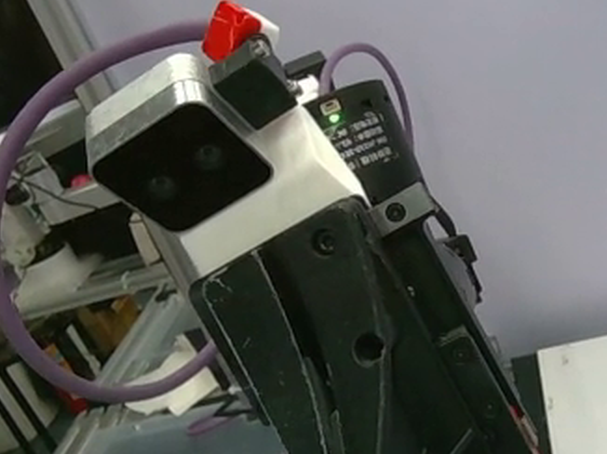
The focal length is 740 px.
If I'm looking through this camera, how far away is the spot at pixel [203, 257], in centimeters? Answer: 20.9
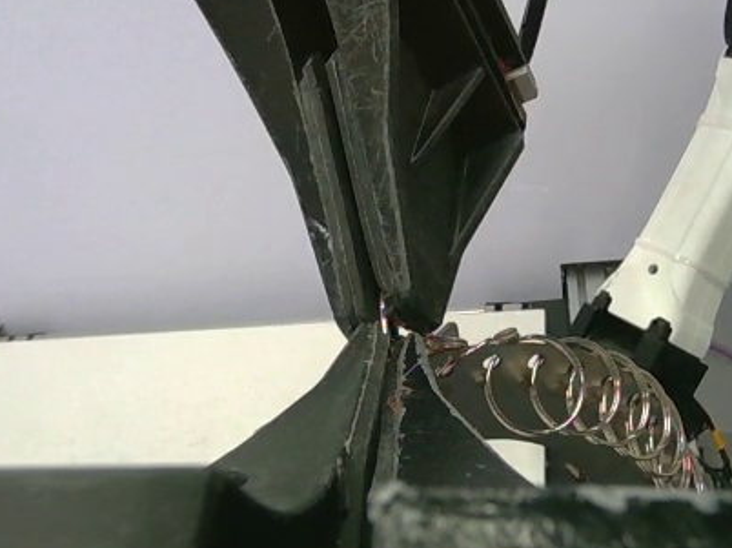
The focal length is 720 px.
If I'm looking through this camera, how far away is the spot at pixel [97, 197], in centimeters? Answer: 86.3
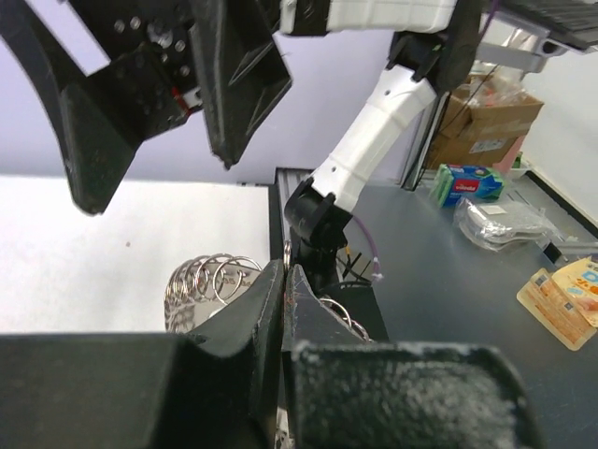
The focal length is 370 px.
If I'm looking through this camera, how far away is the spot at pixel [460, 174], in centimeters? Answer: 75.3
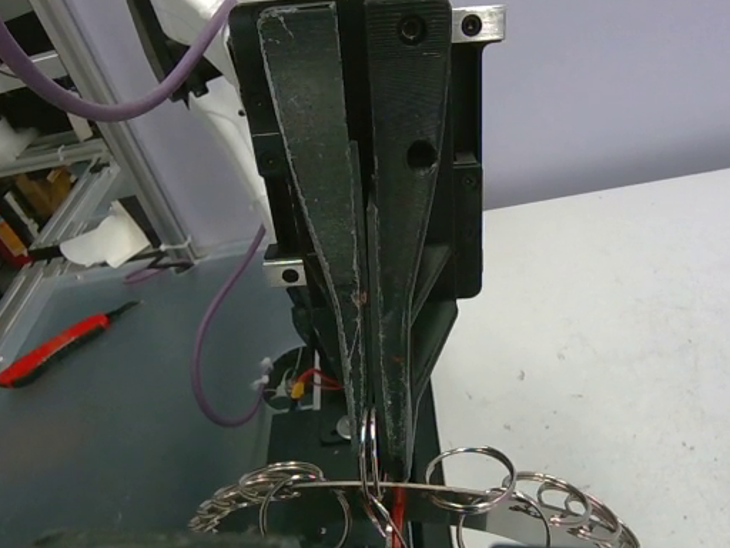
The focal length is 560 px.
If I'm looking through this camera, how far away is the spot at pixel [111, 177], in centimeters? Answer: 114.7
